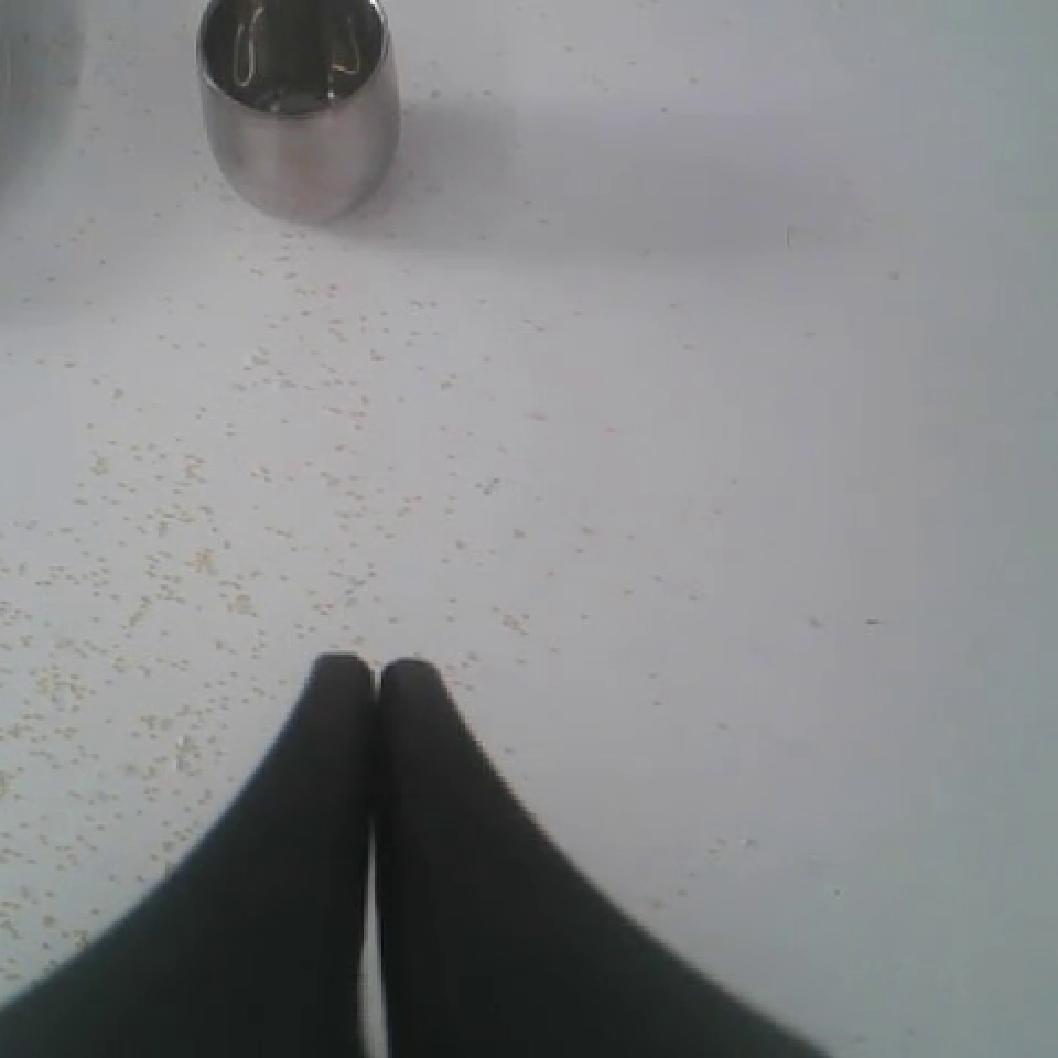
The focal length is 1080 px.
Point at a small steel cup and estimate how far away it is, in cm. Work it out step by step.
Location: (303, 115)
Endpoints: (203, 111), (400, 111)
Size in the image = 400 - 203 = 197 px
Physical size ≈ 7.5 cm
Distance = focal length * physical size / size in the image = 1080 * 7.5 / 197 = 41.1 cm
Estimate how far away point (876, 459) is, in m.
0.417
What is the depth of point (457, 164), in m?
0.470
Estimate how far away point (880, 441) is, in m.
0.419
